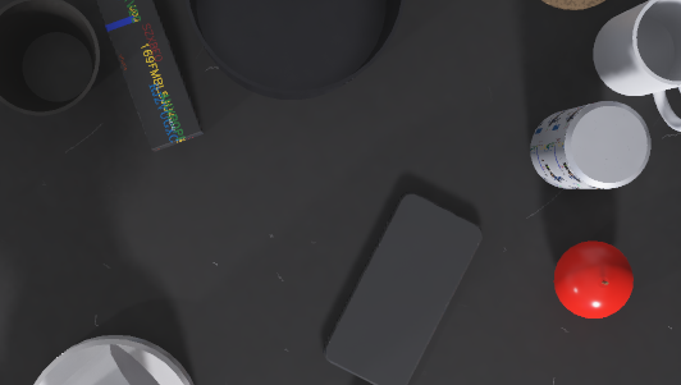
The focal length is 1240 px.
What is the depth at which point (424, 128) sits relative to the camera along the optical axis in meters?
1.054

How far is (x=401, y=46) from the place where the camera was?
1.052m

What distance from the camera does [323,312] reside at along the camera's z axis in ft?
3.438

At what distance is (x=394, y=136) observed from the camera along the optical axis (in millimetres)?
1052

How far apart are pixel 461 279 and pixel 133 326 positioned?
0.278 meters

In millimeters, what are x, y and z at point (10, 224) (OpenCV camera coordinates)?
(-274, 27, 1029)

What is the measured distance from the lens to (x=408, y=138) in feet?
3.454

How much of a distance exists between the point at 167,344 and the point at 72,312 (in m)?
0.083

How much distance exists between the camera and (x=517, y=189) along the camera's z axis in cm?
106.0

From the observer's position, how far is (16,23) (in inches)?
38.28

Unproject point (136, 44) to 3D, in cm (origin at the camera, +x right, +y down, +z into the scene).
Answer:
(-16.4, -11.9, 99.8)

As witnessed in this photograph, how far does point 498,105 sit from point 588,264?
15.5 cm

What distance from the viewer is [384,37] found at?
3.254 feet
